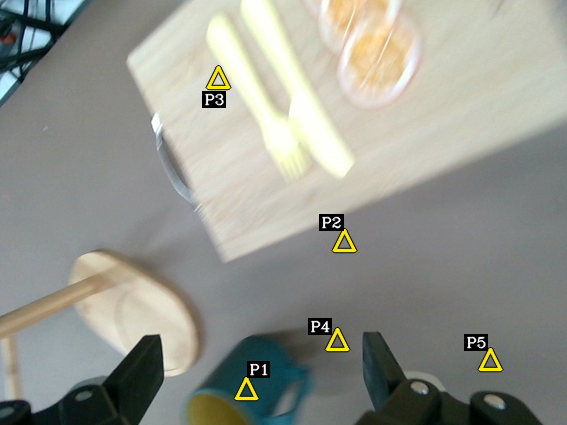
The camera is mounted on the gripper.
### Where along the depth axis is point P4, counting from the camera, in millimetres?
355 mm

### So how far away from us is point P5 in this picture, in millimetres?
300 mm

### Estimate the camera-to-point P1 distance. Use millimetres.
313 mm

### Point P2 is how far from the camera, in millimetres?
327 mm

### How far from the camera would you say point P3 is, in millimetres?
319 mm

